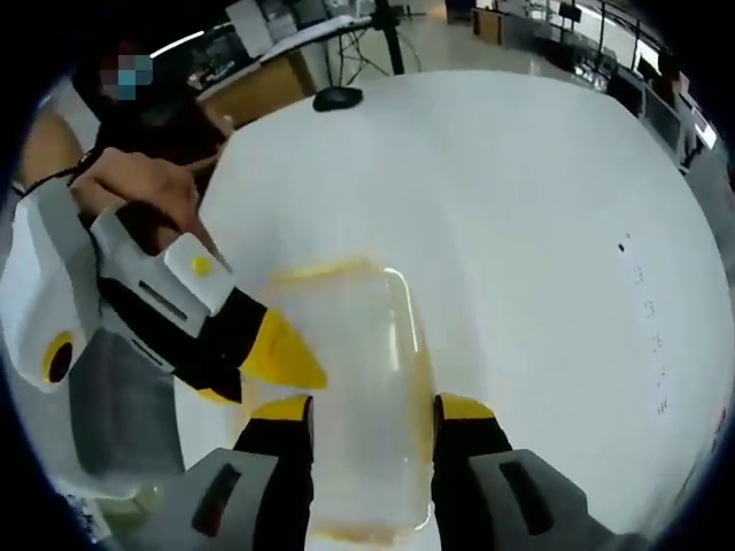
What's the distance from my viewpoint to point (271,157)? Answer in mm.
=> 345 millimetres
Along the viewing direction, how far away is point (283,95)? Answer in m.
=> 1.167 metres
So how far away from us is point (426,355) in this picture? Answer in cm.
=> 18.9 centimetres
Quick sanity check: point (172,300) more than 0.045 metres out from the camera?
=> yes
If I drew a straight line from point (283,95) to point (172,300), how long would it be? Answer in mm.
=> 1724 millimetres
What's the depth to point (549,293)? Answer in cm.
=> 18.2 centimetres
